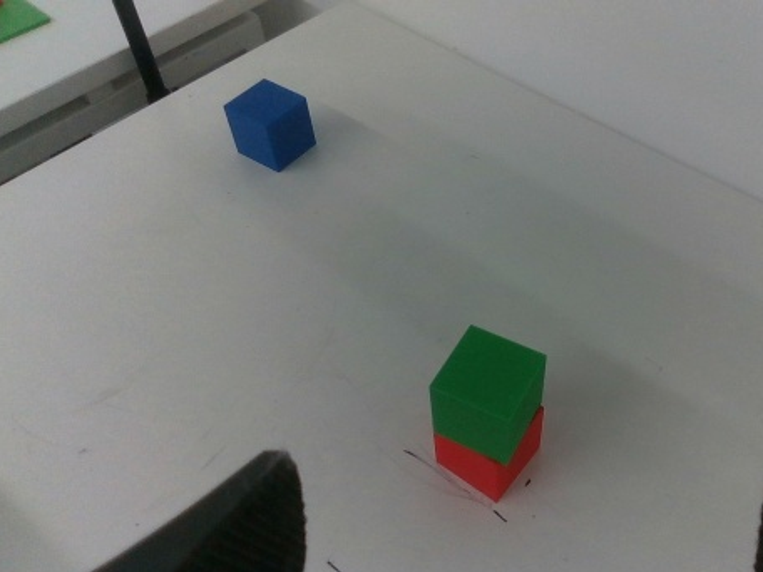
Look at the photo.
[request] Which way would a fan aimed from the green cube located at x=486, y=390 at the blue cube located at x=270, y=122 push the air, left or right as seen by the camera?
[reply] left
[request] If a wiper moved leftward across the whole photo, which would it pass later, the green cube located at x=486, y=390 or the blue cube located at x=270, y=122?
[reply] the blue cube
